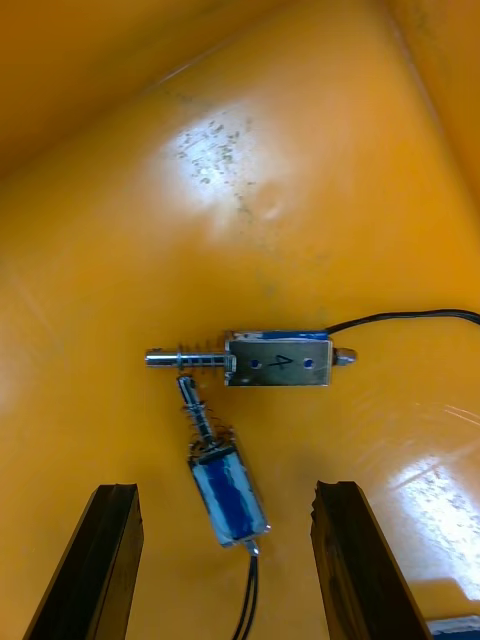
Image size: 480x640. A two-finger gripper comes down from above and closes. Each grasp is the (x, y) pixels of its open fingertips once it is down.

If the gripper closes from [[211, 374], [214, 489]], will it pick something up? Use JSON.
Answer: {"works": false, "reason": "too_narrow"}

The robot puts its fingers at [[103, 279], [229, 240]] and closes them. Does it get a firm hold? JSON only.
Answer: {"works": false, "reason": "misses"}

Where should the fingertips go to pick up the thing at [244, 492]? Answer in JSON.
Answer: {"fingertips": [[153, 448], [272, 418]]}

